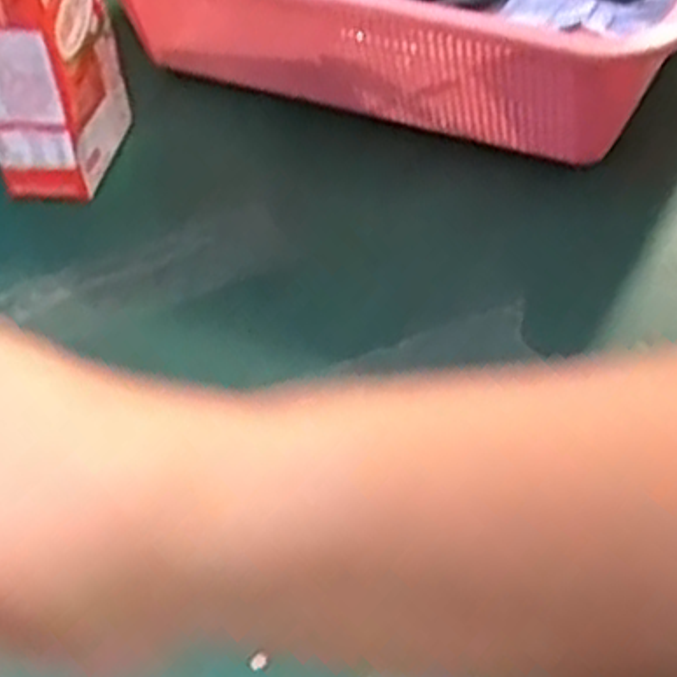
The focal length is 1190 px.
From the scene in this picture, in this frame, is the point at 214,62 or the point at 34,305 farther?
the point at 214,62

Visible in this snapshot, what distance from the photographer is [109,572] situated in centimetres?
20.1

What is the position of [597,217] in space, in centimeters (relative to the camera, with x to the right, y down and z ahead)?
(11.0, -5.1, 50.2)

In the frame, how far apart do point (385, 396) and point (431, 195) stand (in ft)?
0.927

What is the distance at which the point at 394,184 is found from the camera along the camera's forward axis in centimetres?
51.8

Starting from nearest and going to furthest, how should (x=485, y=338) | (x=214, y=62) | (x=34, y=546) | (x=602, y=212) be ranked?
1. (x=34, y=546)
2. (x=485, y=338)
3. (x=602, y=212)
4. (x=214, y=62)

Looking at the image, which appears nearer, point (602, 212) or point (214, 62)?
point (602, 212)

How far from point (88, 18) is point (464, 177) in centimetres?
17.9

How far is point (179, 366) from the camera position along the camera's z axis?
45.1 cm

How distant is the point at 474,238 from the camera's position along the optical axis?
488 millimetres

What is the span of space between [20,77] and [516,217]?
0.705 feet

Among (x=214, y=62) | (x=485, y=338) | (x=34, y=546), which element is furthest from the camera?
(x=214, y=62)

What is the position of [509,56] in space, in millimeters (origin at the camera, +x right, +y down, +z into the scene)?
(69, -113, 475)

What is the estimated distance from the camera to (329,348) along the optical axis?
453mm

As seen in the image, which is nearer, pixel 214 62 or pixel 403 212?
pixel 403 212

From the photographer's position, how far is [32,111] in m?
0.501

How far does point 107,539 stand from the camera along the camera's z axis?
0.201 meters

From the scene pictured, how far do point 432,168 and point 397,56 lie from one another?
2.02 inches

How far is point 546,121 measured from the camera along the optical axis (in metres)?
0.502

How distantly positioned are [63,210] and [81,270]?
0.045m

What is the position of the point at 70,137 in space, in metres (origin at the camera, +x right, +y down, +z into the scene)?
(-0.115, -0.087, 0.509)

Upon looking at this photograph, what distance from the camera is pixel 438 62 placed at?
0.500 m

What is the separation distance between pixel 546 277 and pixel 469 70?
9.5cm
